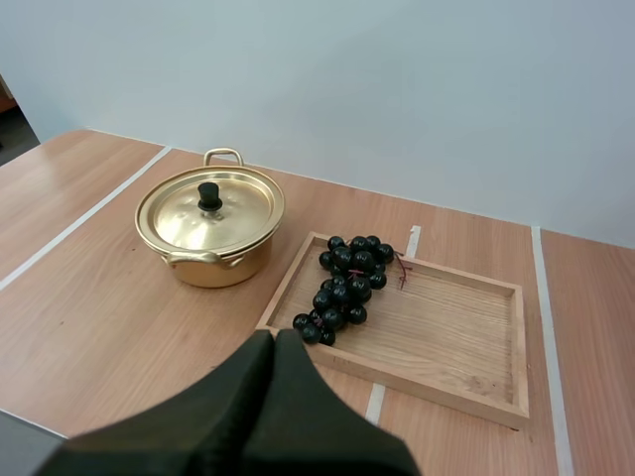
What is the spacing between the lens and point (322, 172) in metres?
0.615

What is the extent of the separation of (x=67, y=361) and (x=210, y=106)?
0.404m

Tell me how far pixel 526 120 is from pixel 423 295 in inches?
9.70

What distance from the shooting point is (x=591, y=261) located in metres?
0.506

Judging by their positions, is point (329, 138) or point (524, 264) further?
point (329, 138)

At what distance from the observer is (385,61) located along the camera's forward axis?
1.546 feet

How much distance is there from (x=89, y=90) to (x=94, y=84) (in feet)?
0.072

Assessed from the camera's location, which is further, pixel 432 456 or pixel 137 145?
pixel 137 145

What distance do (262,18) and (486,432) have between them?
52.5 centimetres

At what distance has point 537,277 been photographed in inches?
18.98

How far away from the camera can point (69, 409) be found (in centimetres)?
34.7

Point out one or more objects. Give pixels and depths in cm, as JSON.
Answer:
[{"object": "pot", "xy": [210, 223], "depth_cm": 42.6}, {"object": "grapes", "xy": [342, 283], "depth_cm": 40.1}]

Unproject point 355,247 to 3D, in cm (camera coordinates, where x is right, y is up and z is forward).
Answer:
(3.8, -0.7, 41.8)

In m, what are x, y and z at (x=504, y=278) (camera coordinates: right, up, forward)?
(0.229, -0.046, 0.479)

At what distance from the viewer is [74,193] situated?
0.582 metres

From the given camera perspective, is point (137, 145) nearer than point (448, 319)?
No

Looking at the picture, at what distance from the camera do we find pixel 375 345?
0.396 m

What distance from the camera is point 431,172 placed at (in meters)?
0.550
